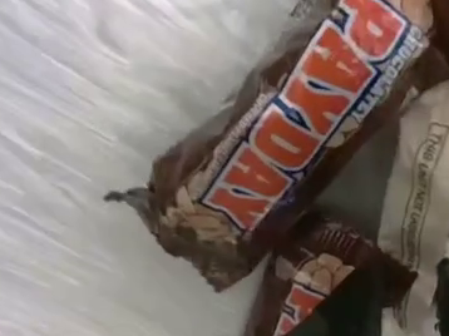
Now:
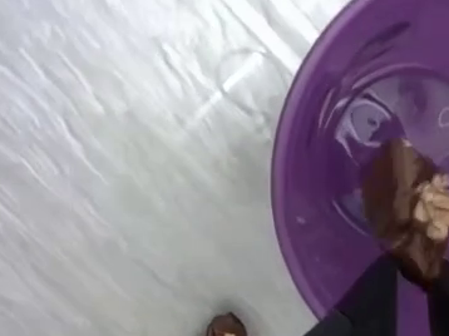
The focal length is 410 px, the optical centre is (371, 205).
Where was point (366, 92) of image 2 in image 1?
out of view
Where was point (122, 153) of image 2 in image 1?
out of view
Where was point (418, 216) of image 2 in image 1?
moved
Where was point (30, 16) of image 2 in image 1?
out of view
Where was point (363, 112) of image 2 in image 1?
out of view
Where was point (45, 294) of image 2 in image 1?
out of view
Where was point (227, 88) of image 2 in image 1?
out of view
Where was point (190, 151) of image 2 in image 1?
out of view
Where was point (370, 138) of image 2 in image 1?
out of view
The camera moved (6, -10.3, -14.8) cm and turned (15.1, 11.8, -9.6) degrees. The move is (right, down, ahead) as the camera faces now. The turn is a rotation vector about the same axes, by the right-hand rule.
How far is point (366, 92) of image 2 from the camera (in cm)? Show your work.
Match in image 1: out of view, so can't triangulate
Depth by eye ≈ 20.8 cm
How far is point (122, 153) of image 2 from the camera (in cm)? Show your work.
Match in image 1: out of view, so can't triangulate
Depth by eye ≈ 21.8 cm
